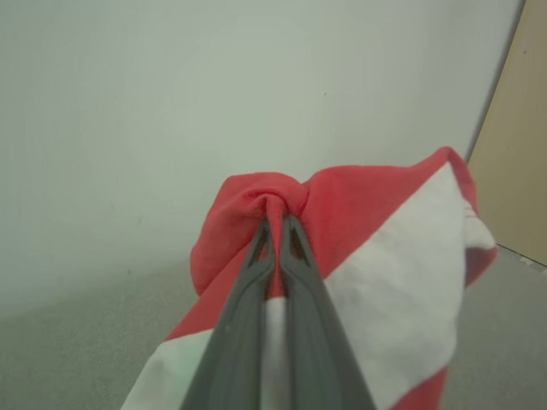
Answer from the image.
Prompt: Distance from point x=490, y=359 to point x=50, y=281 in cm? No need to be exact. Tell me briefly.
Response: About 58 cm.

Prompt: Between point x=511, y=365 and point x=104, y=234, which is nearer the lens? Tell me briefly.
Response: The nearer one is point x=511, y=365.

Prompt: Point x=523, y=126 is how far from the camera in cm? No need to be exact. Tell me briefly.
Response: About 81 cm.

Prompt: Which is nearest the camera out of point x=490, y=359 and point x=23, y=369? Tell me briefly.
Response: Should be point x=23, y=369.

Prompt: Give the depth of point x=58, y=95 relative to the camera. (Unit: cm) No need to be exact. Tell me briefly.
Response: 34 cm or so.

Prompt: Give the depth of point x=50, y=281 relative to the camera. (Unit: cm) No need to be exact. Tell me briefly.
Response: I'd estimate 41 cm.

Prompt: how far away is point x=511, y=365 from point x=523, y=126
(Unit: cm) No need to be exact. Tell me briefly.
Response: About 86 cm.

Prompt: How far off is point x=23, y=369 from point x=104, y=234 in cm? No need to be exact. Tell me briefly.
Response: It's about 25 cm.

